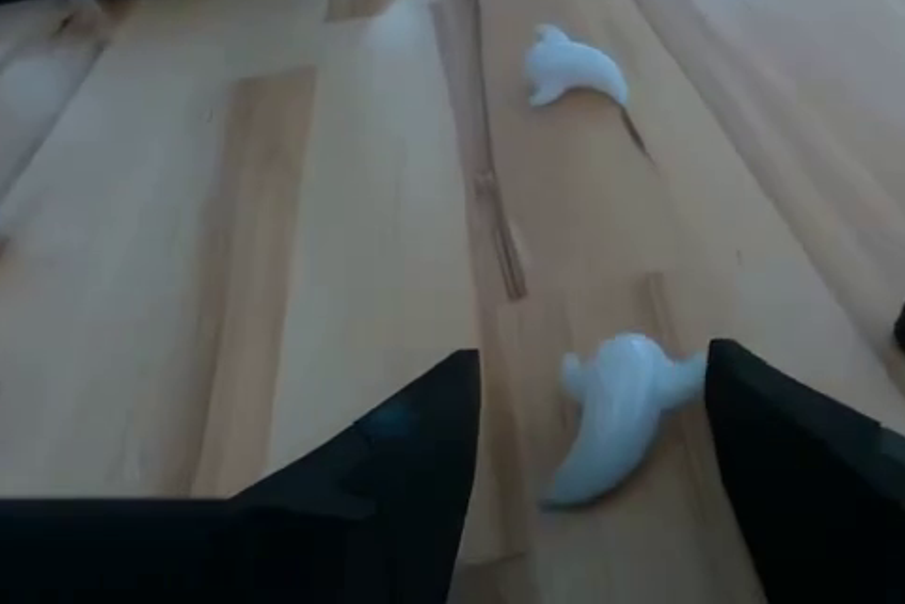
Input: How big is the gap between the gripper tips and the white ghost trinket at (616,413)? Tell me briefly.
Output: The white ghost trinket at (616,413) lies roughly 0.009 metres from the fingertips.
